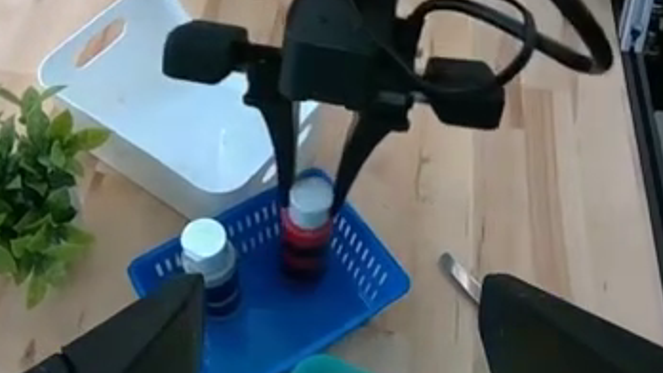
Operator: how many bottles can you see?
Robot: There are two bottles.
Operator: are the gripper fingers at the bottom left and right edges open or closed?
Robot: They're open, with a wide gap between them.
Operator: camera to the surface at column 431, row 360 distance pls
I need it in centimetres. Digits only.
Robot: 43.2
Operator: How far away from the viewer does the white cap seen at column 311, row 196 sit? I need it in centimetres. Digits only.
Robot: 37.6
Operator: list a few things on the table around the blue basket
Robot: white bin, green leafy plant, thin metal object
